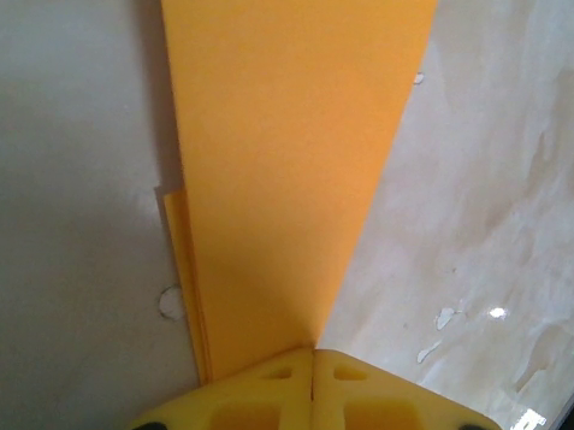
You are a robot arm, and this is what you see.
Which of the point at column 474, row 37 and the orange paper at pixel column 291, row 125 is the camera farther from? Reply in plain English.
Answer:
The point at column 474, row 37, I'd say.
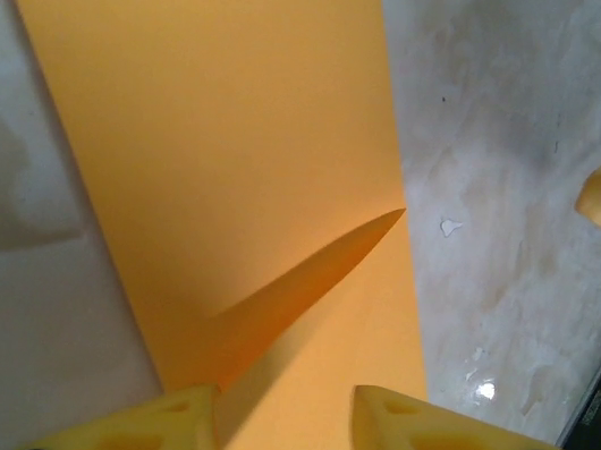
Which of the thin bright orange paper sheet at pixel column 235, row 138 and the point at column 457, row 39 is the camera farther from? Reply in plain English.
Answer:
The point at column 457, row 39, I'd say.
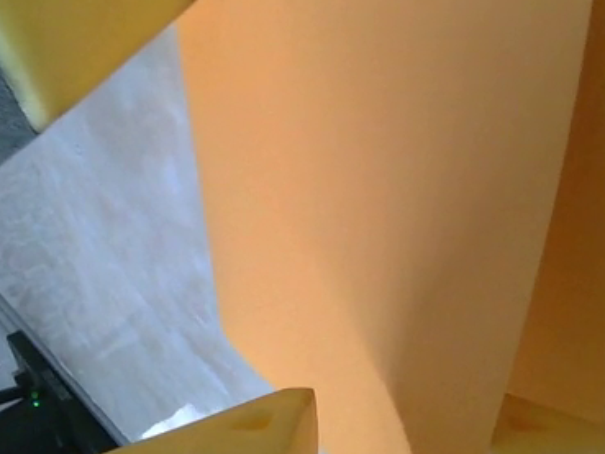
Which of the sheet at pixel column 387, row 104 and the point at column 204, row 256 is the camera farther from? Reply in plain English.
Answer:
The point at column 204, row 256, I'd say.
